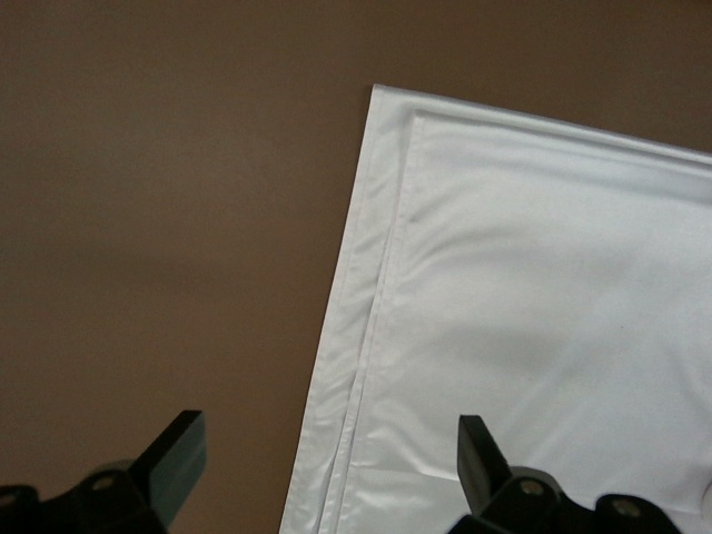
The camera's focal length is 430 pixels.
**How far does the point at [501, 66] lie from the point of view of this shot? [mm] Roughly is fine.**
386 mm.

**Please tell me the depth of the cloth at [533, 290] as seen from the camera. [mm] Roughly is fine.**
415 mm.

